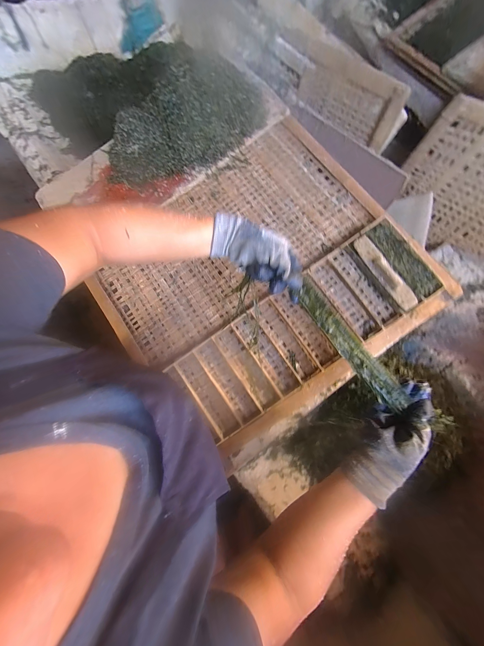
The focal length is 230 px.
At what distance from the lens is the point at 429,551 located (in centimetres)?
52.3

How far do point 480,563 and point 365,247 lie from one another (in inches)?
27.57

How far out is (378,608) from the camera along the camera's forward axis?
1.619ft

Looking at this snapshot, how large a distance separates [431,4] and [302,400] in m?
2.33

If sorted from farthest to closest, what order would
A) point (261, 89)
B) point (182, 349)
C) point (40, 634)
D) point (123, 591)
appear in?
point (261, 89)
point (182, 349)
point (123, 591)
point (40, 634)

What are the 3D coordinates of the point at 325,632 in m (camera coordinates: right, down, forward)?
(0.184, 0.685, 0.503)

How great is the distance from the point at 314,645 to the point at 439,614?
26.8 centimetres

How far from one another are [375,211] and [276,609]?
2.640 feet

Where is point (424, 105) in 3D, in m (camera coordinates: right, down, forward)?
(1.066, -1.270, 1.326)

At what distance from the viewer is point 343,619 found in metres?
0.51

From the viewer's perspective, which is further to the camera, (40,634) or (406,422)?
(406,422)

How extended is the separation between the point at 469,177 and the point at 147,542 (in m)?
1.12

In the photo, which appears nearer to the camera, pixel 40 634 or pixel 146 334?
pixel 40 634

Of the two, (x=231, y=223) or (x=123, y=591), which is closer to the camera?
(x=123, y=591)

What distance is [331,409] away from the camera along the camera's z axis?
64.2 centimetres

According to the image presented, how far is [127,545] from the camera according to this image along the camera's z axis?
0.605 ft

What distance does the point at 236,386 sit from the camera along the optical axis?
1.947ft

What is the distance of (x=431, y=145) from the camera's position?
0.71 m

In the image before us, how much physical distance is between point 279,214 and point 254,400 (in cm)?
52.0

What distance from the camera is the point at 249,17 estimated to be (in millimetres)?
916

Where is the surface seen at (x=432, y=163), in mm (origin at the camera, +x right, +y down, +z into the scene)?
(619, -518, 738)

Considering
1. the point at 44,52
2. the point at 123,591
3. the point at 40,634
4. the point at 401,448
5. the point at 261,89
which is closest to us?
the point at 40,634

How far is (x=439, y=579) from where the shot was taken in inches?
18.52
